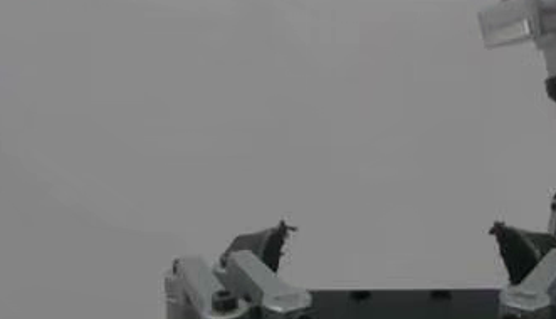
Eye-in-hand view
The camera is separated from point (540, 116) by 69.0 cm.
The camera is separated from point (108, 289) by 70.1 cm.
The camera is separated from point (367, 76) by 69.1 cm.
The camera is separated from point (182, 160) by 69.6 cm.
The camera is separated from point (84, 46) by 69.6 cm.
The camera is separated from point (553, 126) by 68.9 cm.
